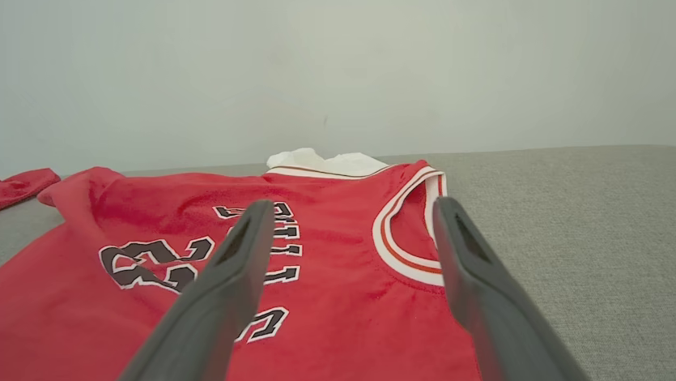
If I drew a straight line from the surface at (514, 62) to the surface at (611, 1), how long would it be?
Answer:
15.2 centimeters
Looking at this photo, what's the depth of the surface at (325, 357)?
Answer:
22.9 centimeters
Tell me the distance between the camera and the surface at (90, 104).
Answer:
75.7 centimeters
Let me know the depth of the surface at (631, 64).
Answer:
56.7 centimeters
